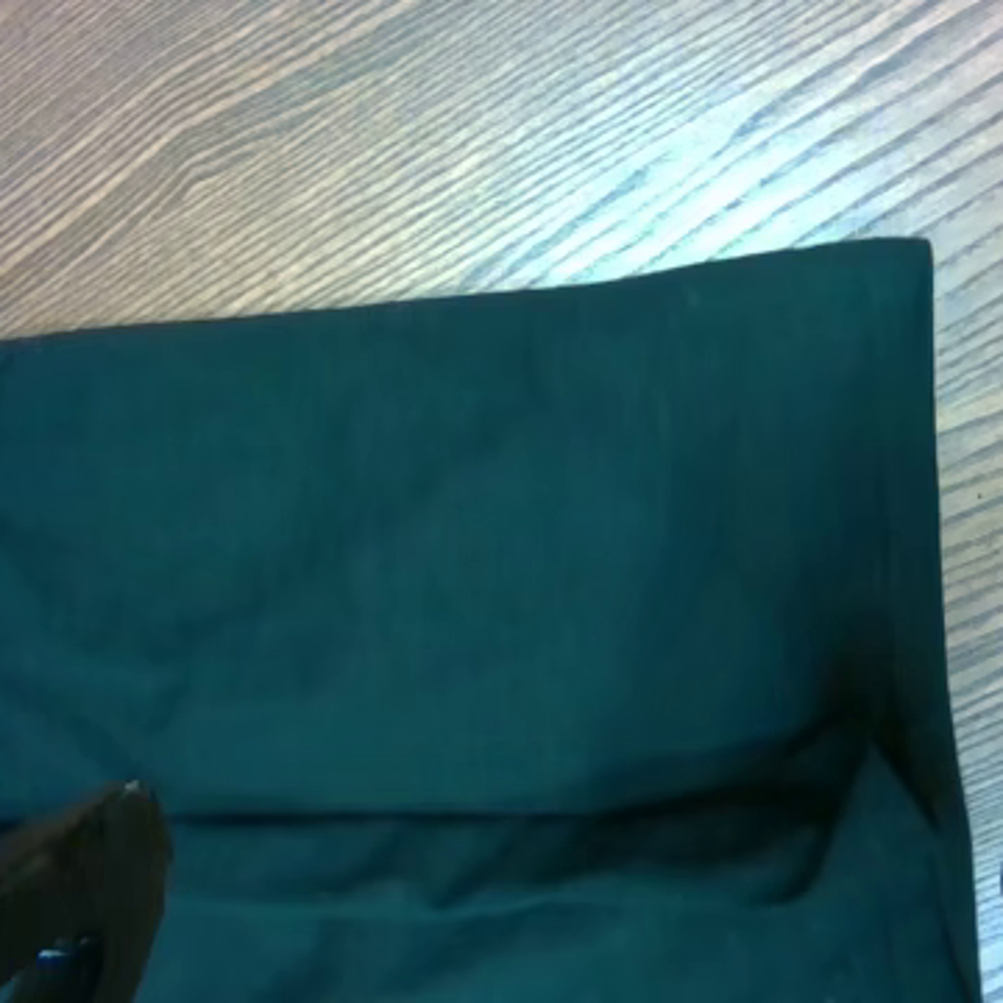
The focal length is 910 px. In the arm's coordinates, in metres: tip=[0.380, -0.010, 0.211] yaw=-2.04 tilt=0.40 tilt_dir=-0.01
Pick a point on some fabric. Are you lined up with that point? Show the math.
Fabric: at (447, 575)
Spot straight below the gripper: (705, 559)
Error right in the image ≈ -0.093 m
Error up in the image ≈ -0.010 m
Image right, in the arm's axes = (cos(yaw), sin(yaw)) = (cos(-2.04), sin(-2.04)) = (-0.452, -0.892)
Image up, in the arm's axes = (-sin(yaw), cos(yaw)) = (0.892, -0.452)
Move = error right × image right + error up × image up = -0.093 × (-0.452, -0.892) + (-0.010) × (0.892, -0.452) = (0.033, 0.087) m
Target = tip + move = (0.380, -0.010) + (0.033, 0.087) = (0.413, 0.077) m
Distance to move = √(0.033² + 0.087²) = 0.093 m
Lined up (within 0.02 m)? 0.093 ≥ 0.02, so no
